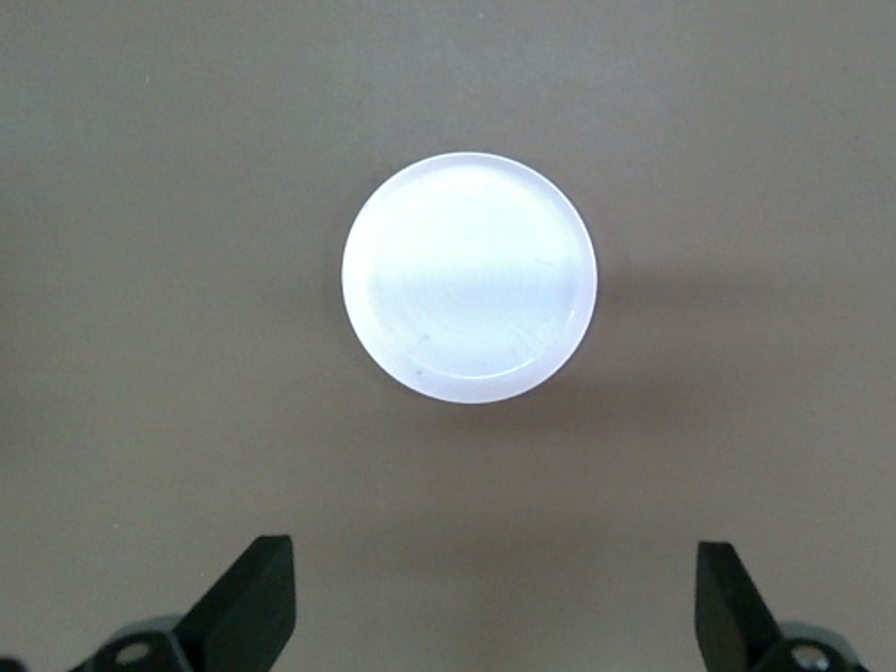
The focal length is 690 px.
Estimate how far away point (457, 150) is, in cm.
50.0
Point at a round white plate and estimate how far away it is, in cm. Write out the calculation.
Position in the image: (468, 272)
Edges: (381, 189), (558, 366)
Size in pixels = sqrt((558 - 381)**2 + (366 - 189)**2) = 250 px
Real size ~ 18.4 cm
Distance from the camera = focal length * real size / size in pixels = 690 * 18.4 / 250 = 50.8 cm
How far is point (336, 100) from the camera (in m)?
0.490
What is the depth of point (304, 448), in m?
0.539
